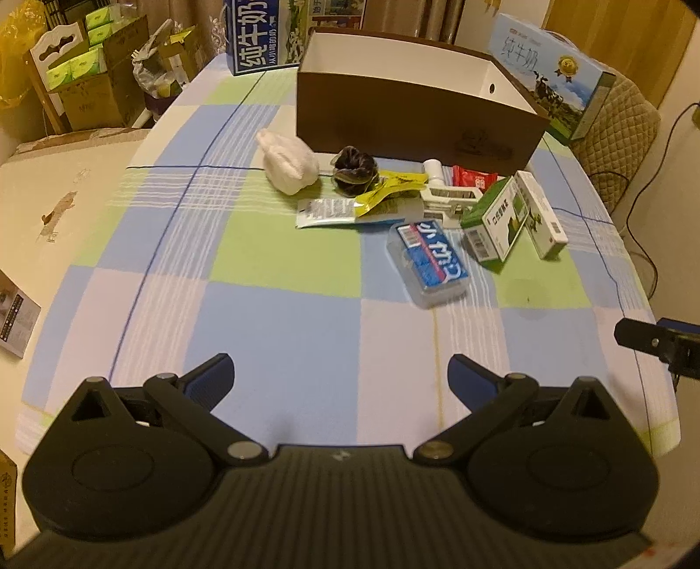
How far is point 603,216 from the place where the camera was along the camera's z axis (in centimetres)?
42.7

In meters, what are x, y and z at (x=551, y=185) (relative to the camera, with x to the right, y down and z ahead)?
(0.349, -0.153, 0.446)

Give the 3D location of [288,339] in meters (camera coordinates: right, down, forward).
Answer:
(-0.045, 0.053, 0.273)

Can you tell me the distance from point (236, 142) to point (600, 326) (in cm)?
54.4

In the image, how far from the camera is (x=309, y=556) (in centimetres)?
3.4

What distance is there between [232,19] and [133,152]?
592 millimetres

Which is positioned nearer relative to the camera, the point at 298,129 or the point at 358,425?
the point at 358,425

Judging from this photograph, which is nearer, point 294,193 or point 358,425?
point 358,425

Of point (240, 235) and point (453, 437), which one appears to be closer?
point (453, 437)

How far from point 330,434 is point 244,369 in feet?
0.285

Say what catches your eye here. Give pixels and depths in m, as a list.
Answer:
- slim white carton (540, 212): 0.348 m
- green-and-white carton (496, 223): 0.315 m
- dark scrunchie (354, 168): 0.376 m
- open brown box (416, 114): 0.361 m
- yellow-green packet (389, 190): 0.320 m
- white cloth ball (288, 164): 0.311 m

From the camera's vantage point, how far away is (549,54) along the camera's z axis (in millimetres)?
445

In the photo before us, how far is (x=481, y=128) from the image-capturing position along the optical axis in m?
0.368

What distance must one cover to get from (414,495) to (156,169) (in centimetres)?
47.0

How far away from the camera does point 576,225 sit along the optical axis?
0.402 m

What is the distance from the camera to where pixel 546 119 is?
0.338 m

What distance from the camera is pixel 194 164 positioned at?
391mm

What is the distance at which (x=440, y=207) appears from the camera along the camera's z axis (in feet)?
1.179
